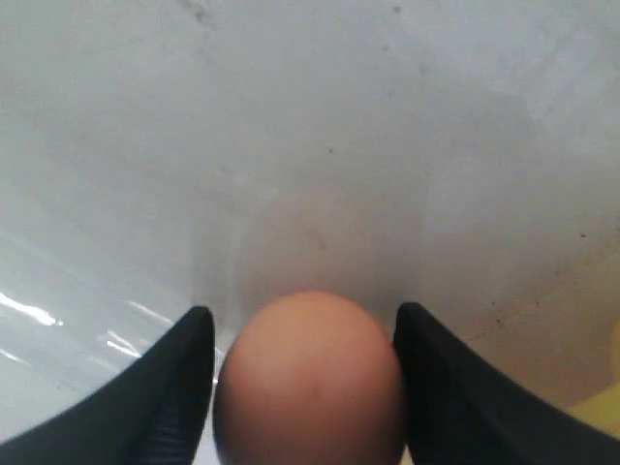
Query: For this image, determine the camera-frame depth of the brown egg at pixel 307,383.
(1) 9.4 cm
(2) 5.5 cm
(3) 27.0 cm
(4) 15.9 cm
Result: (1) 9.4 cm
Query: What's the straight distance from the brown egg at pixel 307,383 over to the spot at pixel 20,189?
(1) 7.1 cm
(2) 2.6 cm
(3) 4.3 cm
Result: (1) 7.1 cm
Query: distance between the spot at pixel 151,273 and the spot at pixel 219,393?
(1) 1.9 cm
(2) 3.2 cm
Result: (2) 3.2 cm
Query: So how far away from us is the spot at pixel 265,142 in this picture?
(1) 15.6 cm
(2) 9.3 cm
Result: (2) 9.3 cm
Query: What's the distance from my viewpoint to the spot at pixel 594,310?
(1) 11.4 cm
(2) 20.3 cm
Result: (1) 11.4 cm
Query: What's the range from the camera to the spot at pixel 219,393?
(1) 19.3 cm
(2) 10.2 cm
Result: (2) 10.2 cm
